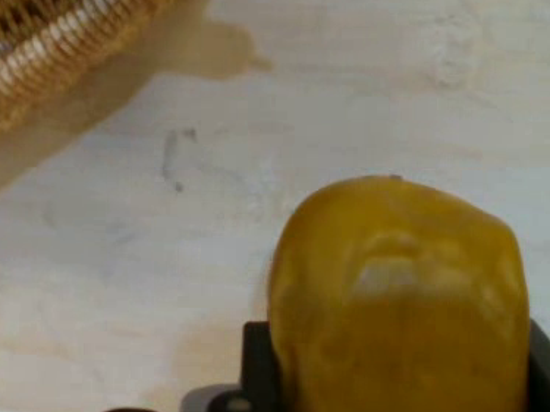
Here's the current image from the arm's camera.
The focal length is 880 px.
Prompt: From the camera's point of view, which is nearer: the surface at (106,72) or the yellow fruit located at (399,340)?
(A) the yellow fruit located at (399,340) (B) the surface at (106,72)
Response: A

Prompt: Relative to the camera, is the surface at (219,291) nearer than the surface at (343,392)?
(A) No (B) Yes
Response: A

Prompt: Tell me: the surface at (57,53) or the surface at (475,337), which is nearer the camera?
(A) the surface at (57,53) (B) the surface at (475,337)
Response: B

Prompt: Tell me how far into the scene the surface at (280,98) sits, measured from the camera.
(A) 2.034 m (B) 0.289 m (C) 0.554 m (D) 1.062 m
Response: B

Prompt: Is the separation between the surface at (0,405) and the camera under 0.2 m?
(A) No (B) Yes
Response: A

